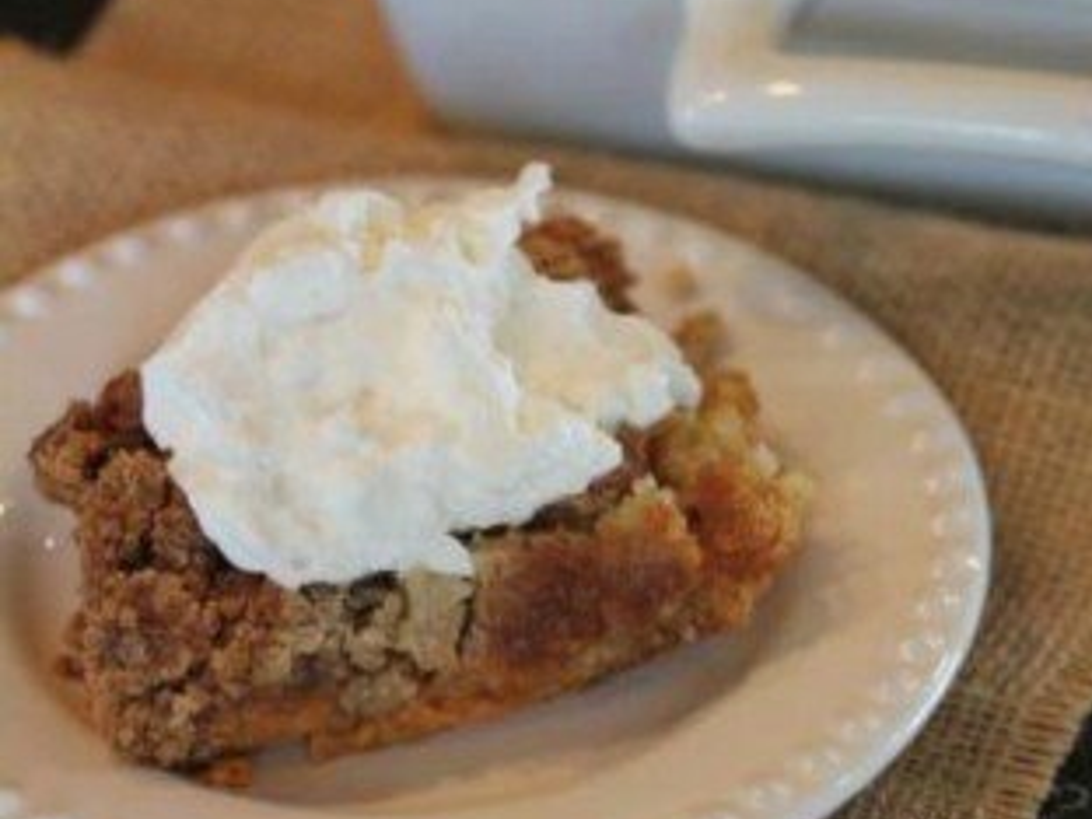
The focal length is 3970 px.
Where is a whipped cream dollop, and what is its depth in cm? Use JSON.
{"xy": [400, 383], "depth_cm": 62.4}
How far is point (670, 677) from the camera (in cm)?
65.3
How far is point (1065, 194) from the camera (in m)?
0.740
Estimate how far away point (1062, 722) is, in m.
0.654
